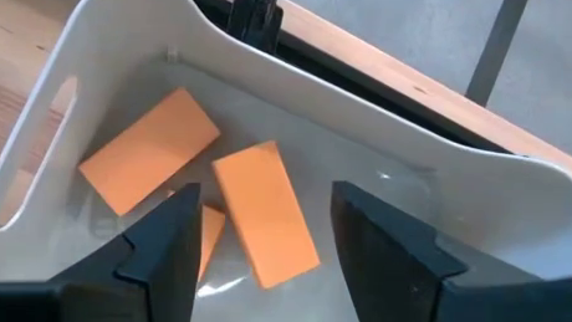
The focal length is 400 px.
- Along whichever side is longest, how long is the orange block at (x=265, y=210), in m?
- 0.062 m
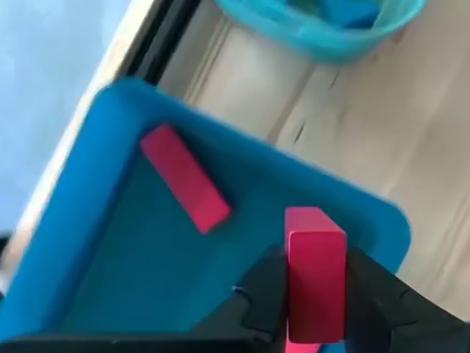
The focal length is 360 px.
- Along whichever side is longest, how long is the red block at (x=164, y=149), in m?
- 0.076 m
